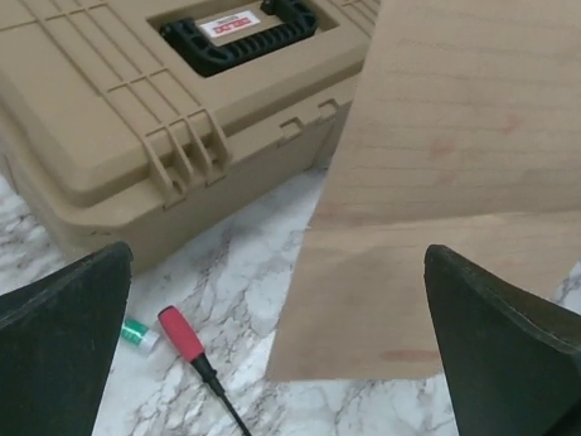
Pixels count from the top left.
> Tell me the distance from the viewpoint to point (141, 136). (in centimeters) Reply in plain English.
The distance between the lens and point (141, 136) is 33.6 cm.
> Please tell me the depth of point (126, 145) as seen from the camera. (in centimeters) Reply in plain English.
Point (126, 145) has a depth from the camera of 33.1 cm.
> does the camera sit more than 55 cm from point (161, 117)
True or false?
False
> how far away is point (115, 398) from the camera in this shot
(in centimeters) Reply in plain English.
From the viewpoint of this photo, point (115, 398) is 45.1 cm away.
> Is point (112, 261) less than 32 cm from the camera? True or false?
True
